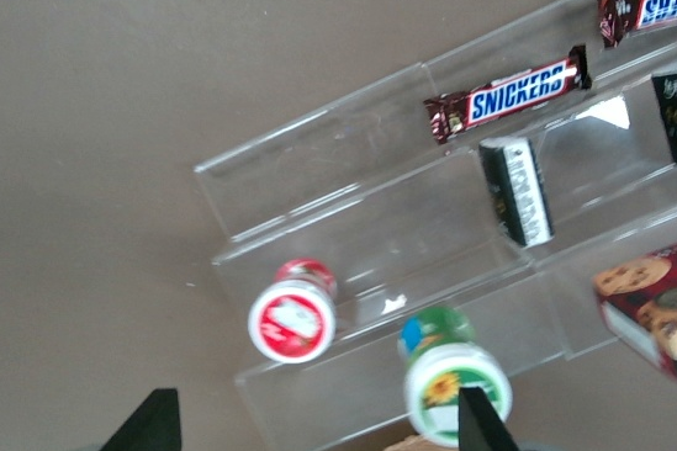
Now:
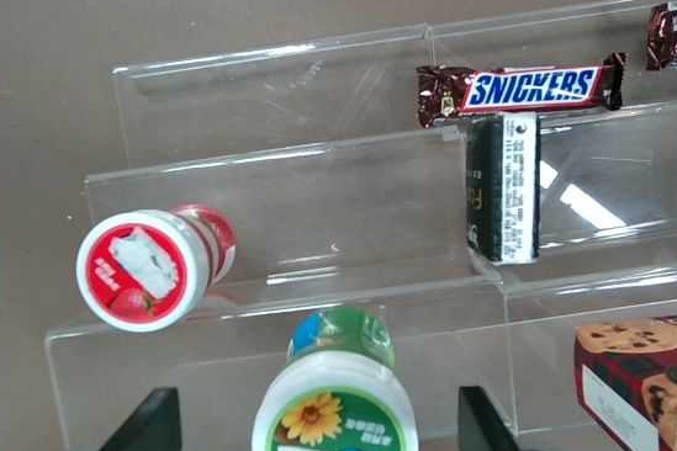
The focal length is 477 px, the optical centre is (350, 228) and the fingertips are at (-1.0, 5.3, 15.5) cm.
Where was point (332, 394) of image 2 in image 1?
[449, 373]
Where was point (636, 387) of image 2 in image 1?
[635, 315]
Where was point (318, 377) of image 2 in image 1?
[437, 366]
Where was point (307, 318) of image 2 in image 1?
[407, 322]
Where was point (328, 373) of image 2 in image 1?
[442, 362]
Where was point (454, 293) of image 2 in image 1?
[502, 277]
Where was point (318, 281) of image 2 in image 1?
[399, 288]
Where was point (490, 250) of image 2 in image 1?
[518, 239]
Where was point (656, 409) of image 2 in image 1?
[648, 327]
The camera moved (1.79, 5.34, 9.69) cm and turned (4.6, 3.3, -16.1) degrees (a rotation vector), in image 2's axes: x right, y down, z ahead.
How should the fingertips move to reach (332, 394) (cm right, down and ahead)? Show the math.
Same point in image 1: (449, 373)
Lens distortion: small
Corrected for the turn = (449, 373) rotated by (-4.6, -3.3, 16.1) degrees = (373, 433)
Parallax in x = 373 − 332 = 41 px
Pixels from centre = 373 − 350 = 23 px
Depth = (focal length × move right − pixels from centre × move ahead) ÷ parallax = (477 × 1.79 − 23 × 9.69) ÷ 41 = (853.83 − 222.87) ÷ 41 = 630.96 ÷ 41 = 15.4 cm
Right of the camera = (x − centre x) × depth ÷ focal length = (332 − 350) × 15.4 ÷ 477 = -0.6 cm
Down from the camera = (y − centre y) × depth ÷ focal length = (394 − 228) × 15.4 ÷ 477 = 5.4 cm
Offset = (right, down, depth) − fingertips = (-0.6, 5.4, 15.4) − (-1.0, 5.3, 15.5) = (0.4, 0.1, -0.1) cm
Between the fingers? yes
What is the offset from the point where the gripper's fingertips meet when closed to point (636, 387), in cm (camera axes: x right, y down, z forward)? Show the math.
Same point in image 1: (635, 315)
Lens distortion: small
Corrected for the turn = (635, 315) rotated by (-4.6, -3.3, 16.1) degrees = (566, 424)
Parallax in x = 566 − 636 = -70 px
Pixels from centre = 566 − 350 = 216 px
Depth = (focal length × move right − pixels from centre × move ahead) ÷ parallax = (477 × 1.79 − 216 × 9.69) ÷ (-70) = (853.83 − 2093.04) ÷ (-70) = -1239.21 ÷ (-70) = 17.7 cm
Right of the camera = (x − centre x) × depth ÷ focal length = (636 − 350) × 17.7 ÷ 477 = 10.6 cm
Down from the camera = (y − centre y) × depth ÷ focal length = (387 − 228) × 17.7 ÷ 477 = 5.9 cm
Offset = (right, down, depth) − fingertips = (10.6, 5.9, 17.7) − (-1.0, 5.3, 15.5) = (11.6, 0.6, 2.2) cm
Between the fingers? no
